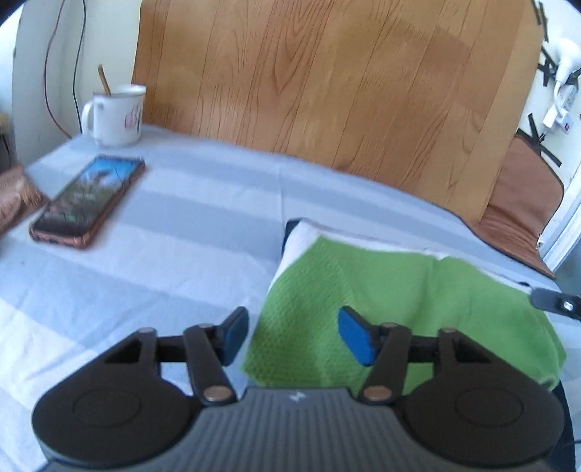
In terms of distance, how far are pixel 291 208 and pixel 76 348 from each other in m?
0.25

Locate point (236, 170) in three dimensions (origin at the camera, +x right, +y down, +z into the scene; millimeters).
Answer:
(-78, -101, 334)

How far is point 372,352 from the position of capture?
0.10m

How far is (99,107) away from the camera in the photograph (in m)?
0.28

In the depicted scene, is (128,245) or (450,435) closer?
(450,435)

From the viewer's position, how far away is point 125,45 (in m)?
0.36

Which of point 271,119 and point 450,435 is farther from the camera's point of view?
point 271,119

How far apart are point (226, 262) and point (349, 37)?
39.2 cm

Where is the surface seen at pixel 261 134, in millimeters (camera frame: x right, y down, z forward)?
(-62, -197, 436)

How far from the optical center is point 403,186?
1.596 feet

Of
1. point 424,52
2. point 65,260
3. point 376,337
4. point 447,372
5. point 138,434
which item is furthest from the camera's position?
point 424,52

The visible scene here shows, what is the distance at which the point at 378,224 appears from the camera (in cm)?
33.4

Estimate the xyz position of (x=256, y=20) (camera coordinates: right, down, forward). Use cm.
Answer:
(-6.4, -36.0, 31.2)

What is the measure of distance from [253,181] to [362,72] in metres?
0.27

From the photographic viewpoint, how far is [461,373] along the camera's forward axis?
59mm

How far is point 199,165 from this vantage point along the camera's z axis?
0.32 meters

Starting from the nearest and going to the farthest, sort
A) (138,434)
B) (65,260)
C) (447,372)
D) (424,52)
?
(138,434) < (447,372) < (65,260) < (424,52)

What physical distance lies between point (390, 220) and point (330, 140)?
0.621 feet

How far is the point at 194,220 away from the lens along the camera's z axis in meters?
0.25

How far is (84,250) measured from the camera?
185 mm

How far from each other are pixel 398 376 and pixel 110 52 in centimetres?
70.1

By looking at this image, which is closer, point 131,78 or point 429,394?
point 429,394

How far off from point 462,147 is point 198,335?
548 millimetres
